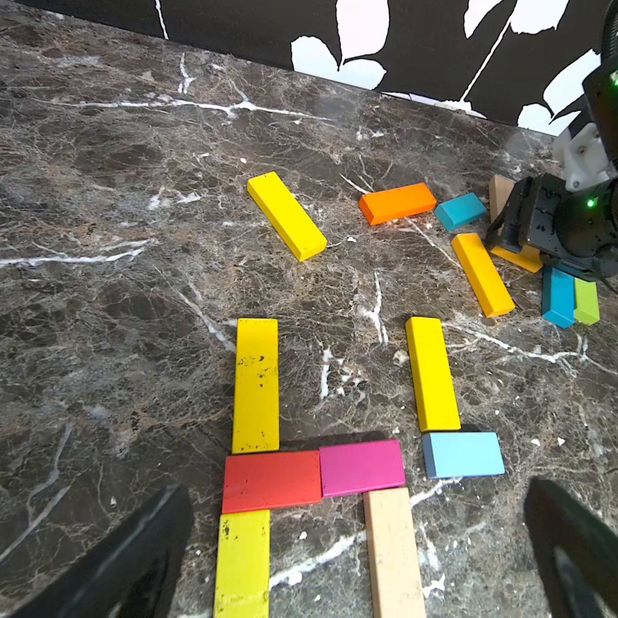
**How far forward must the end effector still travel before its fingertips draw level with the red block at (267, 479)? A rough figure will do.**
About 0.08 meters

**How far is the red block at (267, 479) displaced sideways from the gripper fingers? A rough figure will do.**
0.05 meters left

**How far should I advance the hand so its fingertips are level with the pink bar at (360, 468)? A rough figure will do.**
About 0.10 meters

**Ignoring left-right and up-down, how far ahead of the fingers along the gripper's pointing direction is the yellow bar at (271, 194)? A rough figure will do.**
About 0.27 meters

**Report the yellow bar at (271, 194)'s offset above or below the gripper's aim line in the gripper frame. A rough figure will do.**
0.02 meters up

